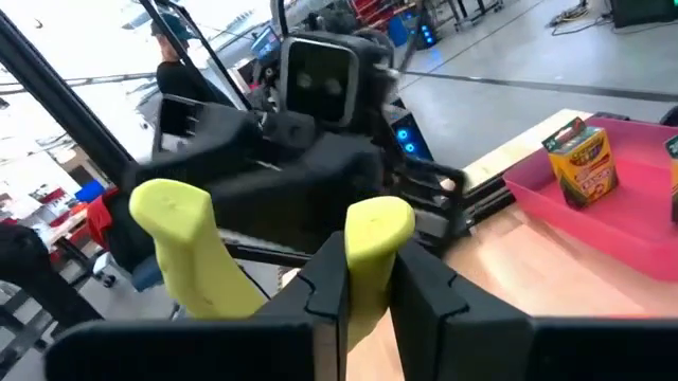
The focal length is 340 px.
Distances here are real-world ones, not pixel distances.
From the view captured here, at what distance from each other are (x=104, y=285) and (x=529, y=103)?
191.59 inches

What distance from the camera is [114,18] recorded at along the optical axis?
4226 millimetres

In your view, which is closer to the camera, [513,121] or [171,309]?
[513,121]

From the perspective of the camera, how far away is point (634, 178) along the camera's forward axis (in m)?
0.49

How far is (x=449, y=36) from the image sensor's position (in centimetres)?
546.1

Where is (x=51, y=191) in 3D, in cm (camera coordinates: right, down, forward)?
(-345.2, 3.8, 413.1)

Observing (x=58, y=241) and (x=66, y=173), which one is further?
(x=66, y=173)

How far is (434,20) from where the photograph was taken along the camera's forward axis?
222.77 inches

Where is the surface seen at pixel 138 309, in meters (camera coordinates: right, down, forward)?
(-1.913, 1.172, 3.296)

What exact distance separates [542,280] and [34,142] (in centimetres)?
546.2

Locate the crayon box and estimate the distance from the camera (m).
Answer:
(580, 162), 0.475 m

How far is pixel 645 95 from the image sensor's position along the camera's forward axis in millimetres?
1960

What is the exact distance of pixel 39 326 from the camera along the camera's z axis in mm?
3192

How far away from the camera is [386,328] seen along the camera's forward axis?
0.52 metres

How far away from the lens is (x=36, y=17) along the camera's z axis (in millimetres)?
3887

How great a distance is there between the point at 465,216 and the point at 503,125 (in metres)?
2.26

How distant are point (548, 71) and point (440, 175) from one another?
3306mm
